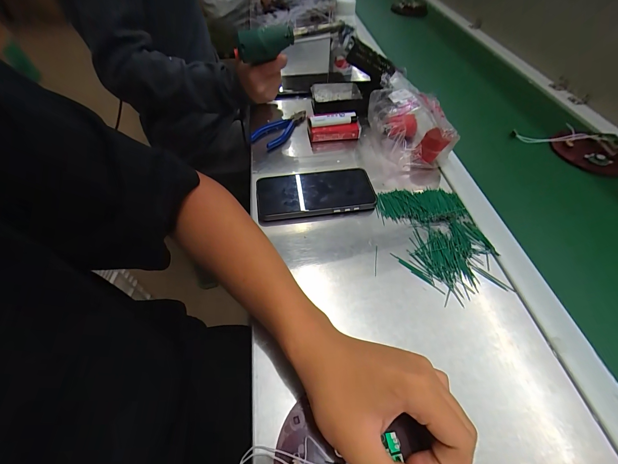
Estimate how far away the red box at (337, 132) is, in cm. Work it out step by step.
Edge pixels: (308, 135), (360, 130)
Actual span parallel to the image plane ≈ 9.0 cm
Span in pixels = √((360 - 308)² + (135 - 130)²) = 52 px
Focal length ≈ 290 px
Depth = focal length · actual span / span in pixels = 290 · 9.0 / 52 = 50.2 cm
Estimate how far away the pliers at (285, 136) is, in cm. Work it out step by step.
Edge pixels: (251, 142), (305, 113)
Actual span parallel to the image plane ≈ 11.2 cm
Span in pixels = √((305 - 251)² + (142 - 113)²) = 61 px
Depth = focal length · actual span / span in pixels = 290 · 11.2 / 61 = 53.2 cm
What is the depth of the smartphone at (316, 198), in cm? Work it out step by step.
Edge pixels: (256, 200), (373, 188)
Actual span parallel to the image plane ≈ 16.6 cm
Span in pixels = √((373 - 256)² + (200 - 188)²) = 118 px
Depth = focal length · actual span / span in pixels = 290 · 16.6 / 118 = 40.8 cm
